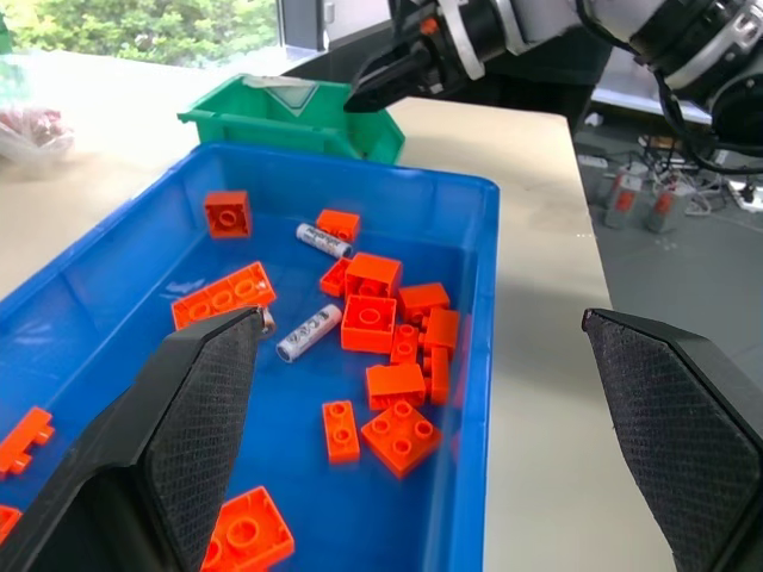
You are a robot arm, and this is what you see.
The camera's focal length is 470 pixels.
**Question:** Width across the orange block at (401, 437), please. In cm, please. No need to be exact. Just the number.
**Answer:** 3

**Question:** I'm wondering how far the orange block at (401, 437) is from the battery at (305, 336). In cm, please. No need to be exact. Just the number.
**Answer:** 8

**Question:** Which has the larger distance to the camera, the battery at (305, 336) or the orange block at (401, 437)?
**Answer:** battery

